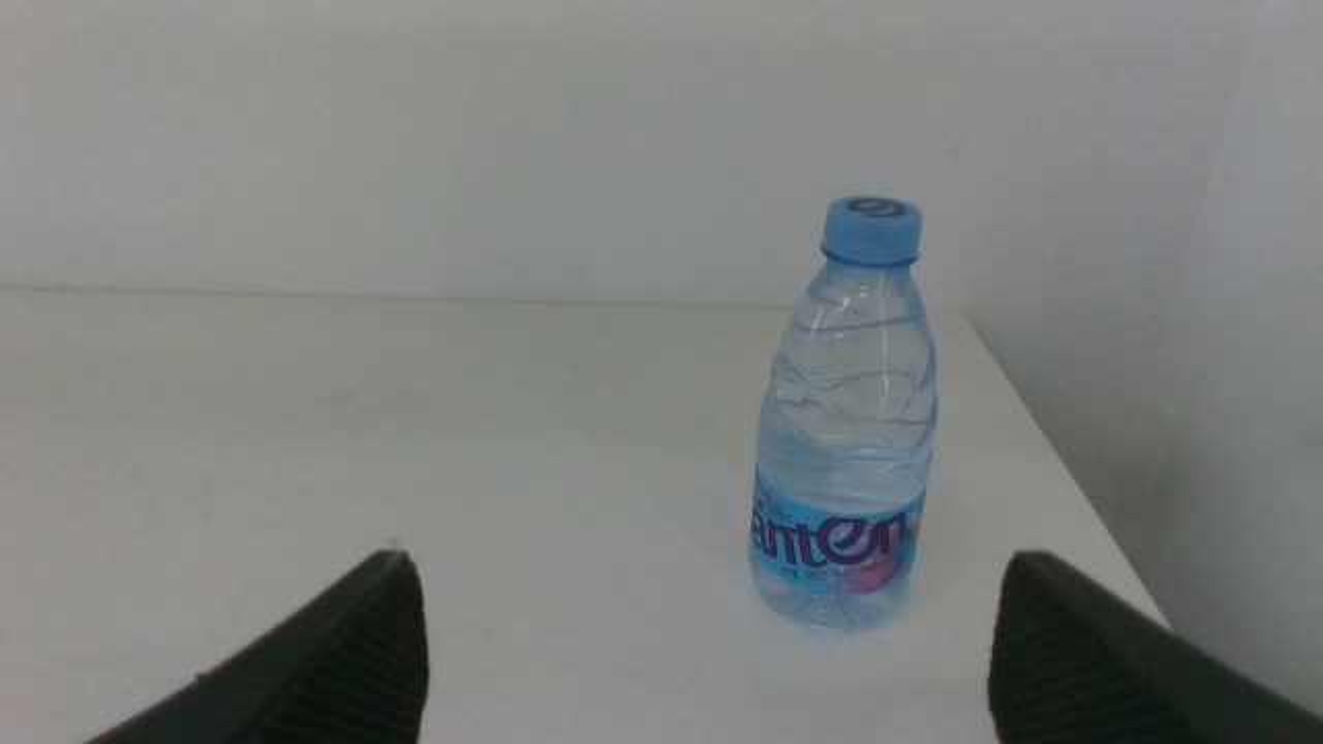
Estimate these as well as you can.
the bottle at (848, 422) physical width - 6 cm.
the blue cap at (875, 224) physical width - 3 cm.
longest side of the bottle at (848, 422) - 17 cm.
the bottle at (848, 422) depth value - 33 cm.
